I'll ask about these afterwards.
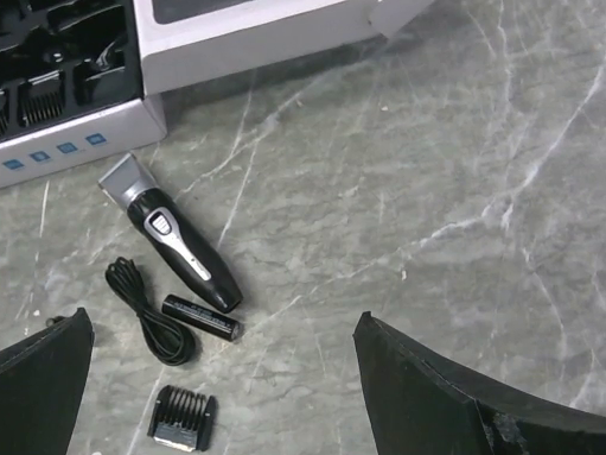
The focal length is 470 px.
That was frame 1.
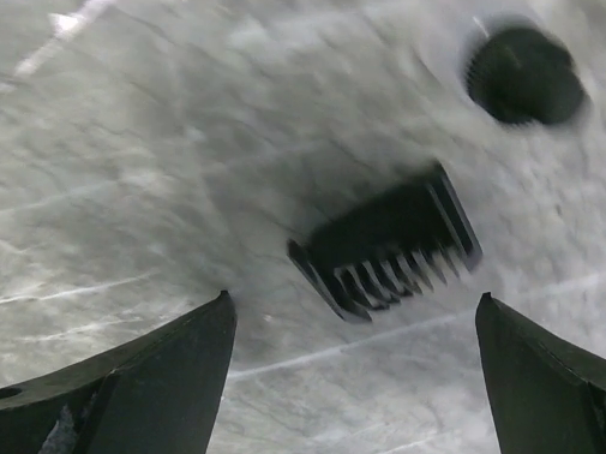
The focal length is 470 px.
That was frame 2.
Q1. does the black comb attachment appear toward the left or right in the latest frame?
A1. Right

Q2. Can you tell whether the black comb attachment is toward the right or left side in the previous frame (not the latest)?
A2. Left

